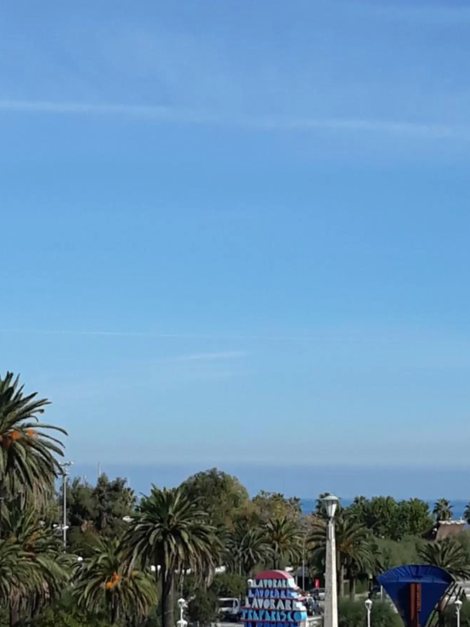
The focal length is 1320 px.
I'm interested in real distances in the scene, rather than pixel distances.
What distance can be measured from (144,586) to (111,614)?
3.04 meters

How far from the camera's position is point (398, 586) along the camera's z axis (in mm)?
64303

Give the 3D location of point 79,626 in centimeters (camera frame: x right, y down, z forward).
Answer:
(-720, 1447, 6058)

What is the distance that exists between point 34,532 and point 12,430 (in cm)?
1628

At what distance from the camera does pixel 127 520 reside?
2556 inches

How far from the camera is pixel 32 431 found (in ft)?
195

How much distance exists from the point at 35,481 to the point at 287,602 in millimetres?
12412

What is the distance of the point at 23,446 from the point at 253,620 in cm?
1279

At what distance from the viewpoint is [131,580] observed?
6958cm

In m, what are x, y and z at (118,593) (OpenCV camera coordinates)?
(-6.23, 14.89, 69.80)

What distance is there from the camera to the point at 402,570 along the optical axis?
2541 inches

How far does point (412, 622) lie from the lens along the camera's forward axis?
213ft

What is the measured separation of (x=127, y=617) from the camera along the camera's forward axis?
75229mm

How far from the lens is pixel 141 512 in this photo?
61.5m

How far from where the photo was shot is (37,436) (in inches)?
2349

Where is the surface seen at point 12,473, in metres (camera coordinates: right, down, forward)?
(-9.89, 7.13, 58.58)

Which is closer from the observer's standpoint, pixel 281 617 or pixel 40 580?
pixel 281 617

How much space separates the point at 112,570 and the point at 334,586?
20.5 metres

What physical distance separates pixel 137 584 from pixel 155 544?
1153cm
